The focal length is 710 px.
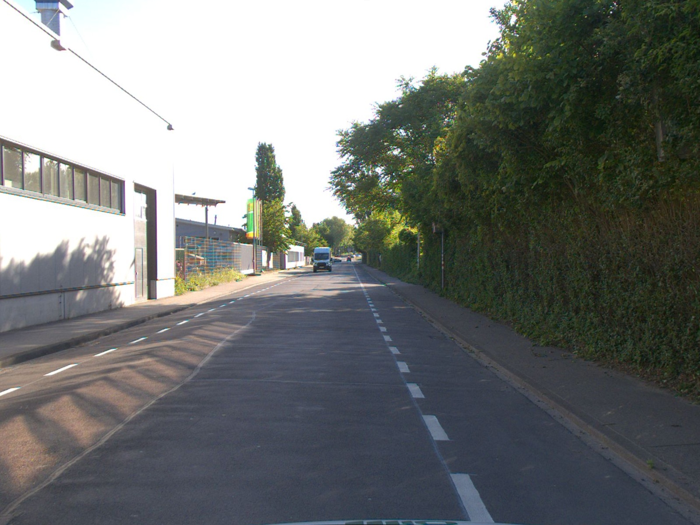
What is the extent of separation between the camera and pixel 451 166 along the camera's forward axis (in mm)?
16984

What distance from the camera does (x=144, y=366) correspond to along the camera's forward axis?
9.82m

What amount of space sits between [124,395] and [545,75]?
591 cm

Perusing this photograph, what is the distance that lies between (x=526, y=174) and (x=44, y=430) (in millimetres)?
8303

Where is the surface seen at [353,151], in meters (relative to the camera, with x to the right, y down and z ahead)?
(0.16, -5.08, 33.95)

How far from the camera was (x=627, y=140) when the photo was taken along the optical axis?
858 centimetres

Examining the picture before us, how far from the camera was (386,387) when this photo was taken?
26.6 feet

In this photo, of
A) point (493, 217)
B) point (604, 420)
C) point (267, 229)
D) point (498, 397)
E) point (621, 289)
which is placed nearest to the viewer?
point (604, 420)

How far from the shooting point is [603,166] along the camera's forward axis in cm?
961

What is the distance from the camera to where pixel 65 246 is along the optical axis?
771 inches

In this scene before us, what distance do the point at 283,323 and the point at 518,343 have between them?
5.40 meters

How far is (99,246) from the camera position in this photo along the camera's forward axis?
22.1 m

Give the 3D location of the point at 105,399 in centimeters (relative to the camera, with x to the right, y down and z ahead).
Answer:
(-260, 139, 757)

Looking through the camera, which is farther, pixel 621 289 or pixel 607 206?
pixel 607 206

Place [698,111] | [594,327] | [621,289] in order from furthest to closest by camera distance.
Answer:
[594,327] > [621,289] > [698,111]

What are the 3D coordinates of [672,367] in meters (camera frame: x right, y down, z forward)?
(3.88, 1.21, 8.43)

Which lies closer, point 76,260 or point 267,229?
point 76,260

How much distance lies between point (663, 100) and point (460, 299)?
54.3 ft

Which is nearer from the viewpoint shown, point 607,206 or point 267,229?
point 607,206

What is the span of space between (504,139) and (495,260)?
728 cm

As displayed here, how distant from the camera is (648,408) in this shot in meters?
6.89

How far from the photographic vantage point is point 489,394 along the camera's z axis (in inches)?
311

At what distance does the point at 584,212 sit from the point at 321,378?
5.09m
